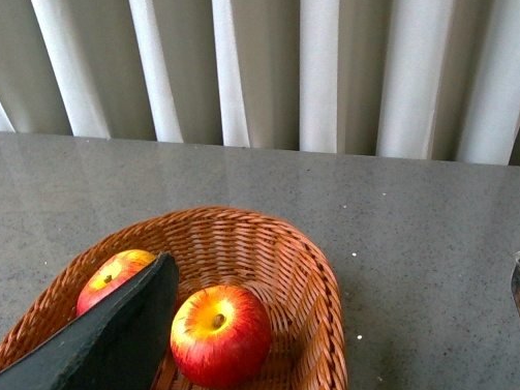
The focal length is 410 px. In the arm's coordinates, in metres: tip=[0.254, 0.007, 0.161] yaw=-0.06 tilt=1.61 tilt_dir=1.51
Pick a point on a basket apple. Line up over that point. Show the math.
Basket apple: at (219, 330)
Where the gripper would land: below the image
Offset right in the image ≈ -0.061 m
Offset up in the image ≈ 0.121 m
Image right, in the arm's axes = (cos(yaw), sin(yaw)) = (cos(-0.06), sin(-0.06)) = (0.998, -0.060)
Image up, in the arm's axes = (-sin(yaw), cos(yaw)) = (0.060, 0.998)
Move = offset right · image right + offset up · image up = -0.061 · (0.998, -0.060) + 0.121 · (0.060, 0.998) = (-0.054, 0.124) m
Goal = tip + move = (0.254, 0.007) + (-0.054, 0.124) = (0.200, 0.131) m
Length of the move = √((-0.054)² + 0.124²) = 0.135 m
Lined up before the move (within 0.02 m)? 0.135 ≥ 0.02, so no
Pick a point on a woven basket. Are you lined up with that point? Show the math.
Woven basket: at (222, 245)
Where the gripper would land: below the image
Offset right in the image ≈ -0.084 m
Offset up in the image ≈ 0.256 m
Image right, in the arm's axes = (cos(yaw), sin(yaw)) = (cos(-0.06), sin(-0.06)) = (0.998, -0.060)
Image up, in the arm's axes = (-sin(yaw), cos(yaw)) = (0.060, 0.998)
Move = offset right · image right + offset up · image up = -0.084 · (0.998, -0.060) + 0.256 · (0.060, 0.998) = (-0.068, 0.261) m
Goal = tip + move = (0.254, 0.007) + (-0.068, 0.261) = (0.186, 0.268) m
Length of the move = √((-0.068)² + 0.261²) = 0.270 m
Lined up (within 0.02 m)? 0.270 ≥ 0.02, so no
